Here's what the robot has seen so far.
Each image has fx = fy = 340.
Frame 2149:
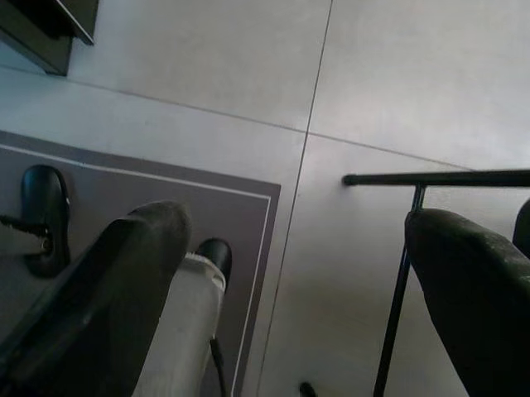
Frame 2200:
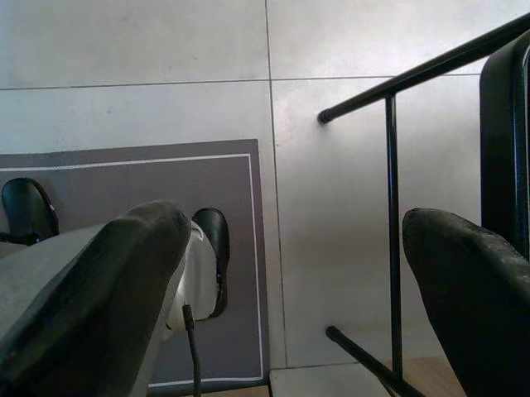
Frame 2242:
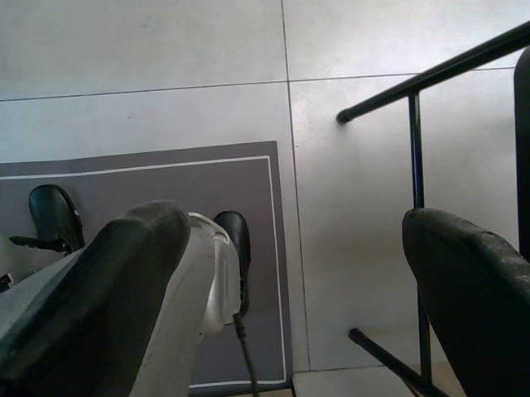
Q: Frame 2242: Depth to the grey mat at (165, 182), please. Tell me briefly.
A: I'd say 637 mm.
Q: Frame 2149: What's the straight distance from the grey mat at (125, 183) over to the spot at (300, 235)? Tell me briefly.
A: ~346 mm
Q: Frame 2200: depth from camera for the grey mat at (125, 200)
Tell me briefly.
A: 628 mm from the camera.
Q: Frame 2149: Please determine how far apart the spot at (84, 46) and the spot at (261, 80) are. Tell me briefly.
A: About 323 mm, straight-line.
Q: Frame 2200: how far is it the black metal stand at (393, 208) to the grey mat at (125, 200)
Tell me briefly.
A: They're about 469 mm apart.
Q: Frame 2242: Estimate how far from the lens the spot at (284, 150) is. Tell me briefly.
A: It's roughly 636 mm from the lens.
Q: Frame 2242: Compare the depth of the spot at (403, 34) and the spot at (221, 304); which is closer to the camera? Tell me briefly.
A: the spot at (221, 304)
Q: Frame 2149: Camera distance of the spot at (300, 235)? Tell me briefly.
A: It's 654 mm away.
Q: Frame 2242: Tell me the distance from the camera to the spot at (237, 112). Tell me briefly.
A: About 631 mm from the camera.
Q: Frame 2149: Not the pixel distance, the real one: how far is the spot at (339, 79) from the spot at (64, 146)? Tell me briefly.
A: Around 524 mm.
